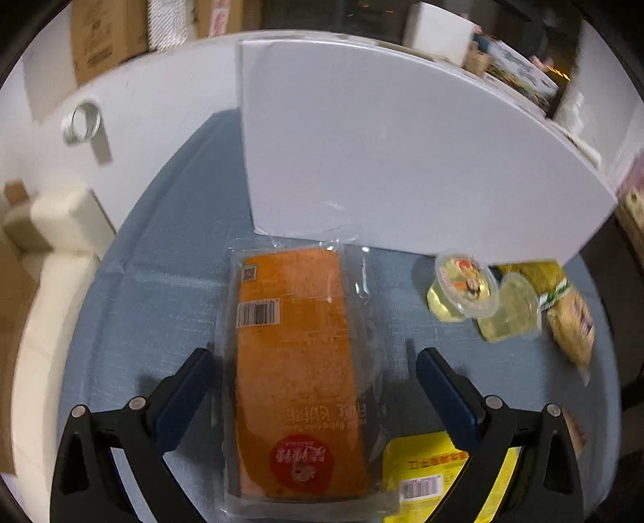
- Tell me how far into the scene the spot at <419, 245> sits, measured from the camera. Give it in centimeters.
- 16.0cm
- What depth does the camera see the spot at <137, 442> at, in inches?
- 1.7in
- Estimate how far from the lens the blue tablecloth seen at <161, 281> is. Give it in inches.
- 5.3in
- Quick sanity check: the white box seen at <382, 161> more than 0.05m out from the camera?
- yes
